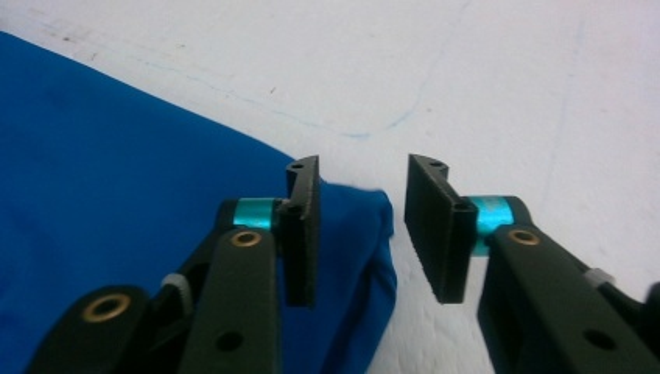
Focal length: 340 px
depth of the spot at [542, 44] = 203 millimeters.
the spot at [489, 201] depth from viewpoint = 84 millimeters.
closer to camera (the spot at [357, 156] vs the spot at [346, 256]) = The spot at [346, 256].
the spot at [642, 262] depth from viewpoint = 134 millimeters.
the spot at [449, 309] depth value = 128 millimeters.
